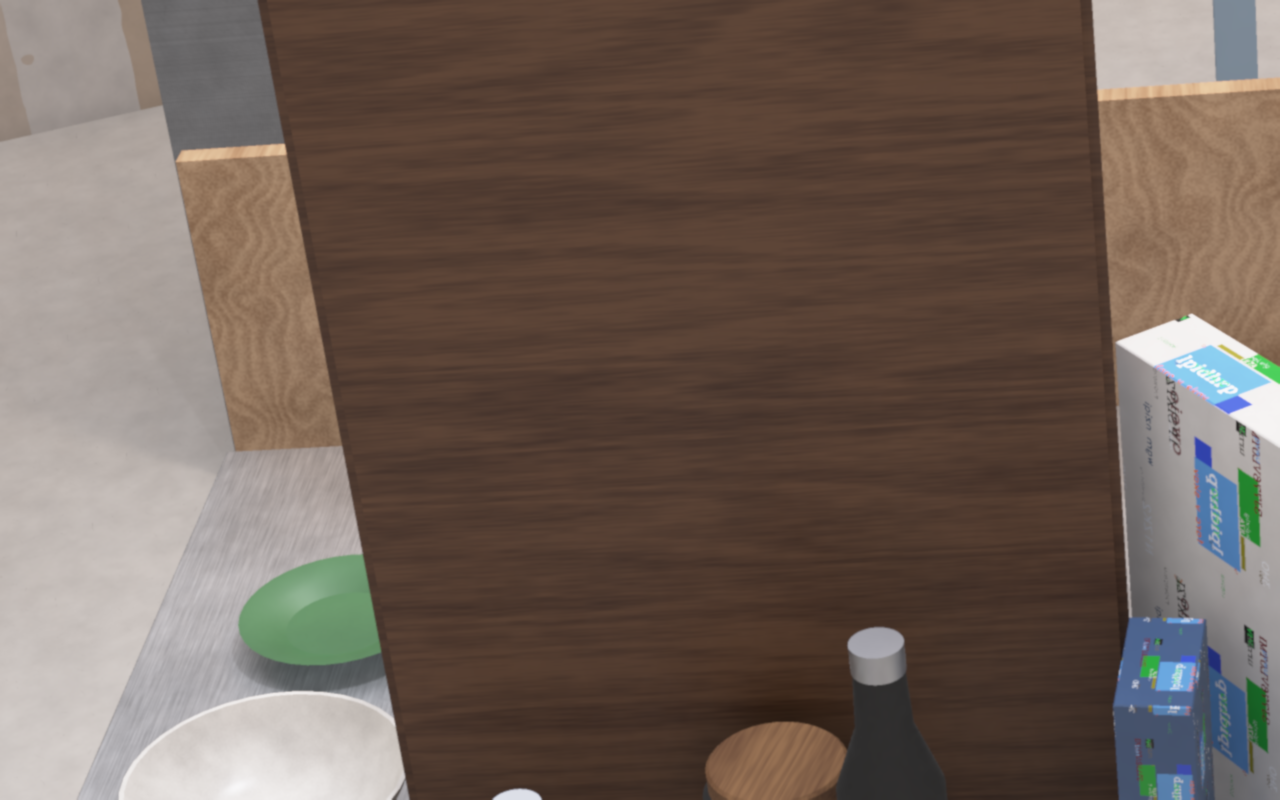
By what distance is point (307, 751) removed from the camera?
2109mm

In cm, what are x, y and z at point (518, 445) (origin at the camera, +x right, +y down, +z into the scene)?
(-6.9, 2.6, 186.0)

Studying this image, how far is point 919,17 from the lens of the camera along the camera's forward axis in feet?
5.611

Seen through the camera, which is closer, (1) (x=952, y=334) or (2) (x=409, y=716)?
(1) (x=952, y=334)

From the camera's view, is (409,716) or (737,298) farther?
(409,716)

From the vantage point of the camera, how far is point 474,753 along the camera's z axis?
6.456 ft

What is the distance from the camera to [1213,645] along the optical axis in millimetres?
1865

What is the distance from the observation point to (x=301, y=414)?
2.557m

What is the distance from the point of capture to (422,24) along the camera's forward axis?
1739mm

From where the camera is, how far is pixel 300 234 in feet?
8.135

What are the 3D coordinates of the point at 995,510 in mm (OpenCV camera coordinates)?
(200, 62, 1851)

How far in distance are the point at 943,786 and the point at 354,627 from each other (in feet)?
1.962

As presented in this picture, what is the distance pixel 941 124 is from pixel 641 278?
187mm

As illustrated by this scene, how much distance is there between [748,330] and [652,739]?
0.282 metres

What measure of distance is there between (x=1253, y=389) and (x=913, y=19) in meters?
0.281

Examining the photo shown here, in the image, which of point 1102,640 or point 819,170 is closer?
point 819,170

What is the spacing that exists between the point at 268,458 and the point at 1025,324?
86.6 centimetres

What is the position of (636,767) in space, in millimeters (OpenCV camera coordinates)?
(-2, 219, 1962)

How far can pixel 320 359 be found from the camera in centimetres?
253.1

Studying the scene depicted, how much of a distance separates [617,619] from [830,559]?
13.1 centimetres

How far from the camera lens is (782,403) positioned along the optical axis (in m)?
1.830
